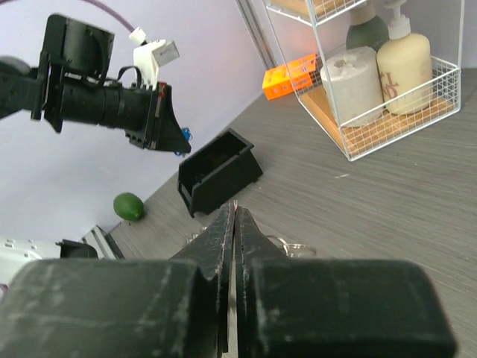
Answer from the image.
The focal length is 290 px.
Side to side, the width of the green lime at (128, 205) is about eight centimetres.
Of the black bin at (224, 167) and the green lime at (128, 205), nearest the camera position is the black bin.
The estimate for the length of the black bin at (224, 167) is eighteen centimetres.
